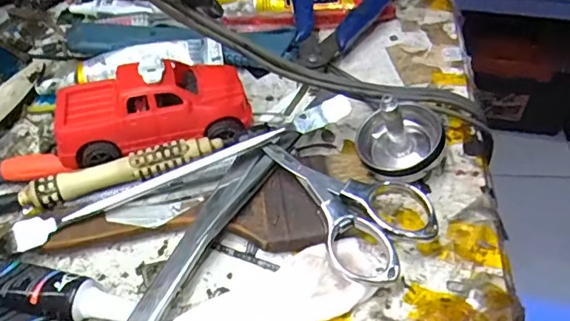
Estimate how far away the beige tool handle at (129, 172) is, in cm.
24.5
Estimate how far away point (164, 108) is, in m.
0.239
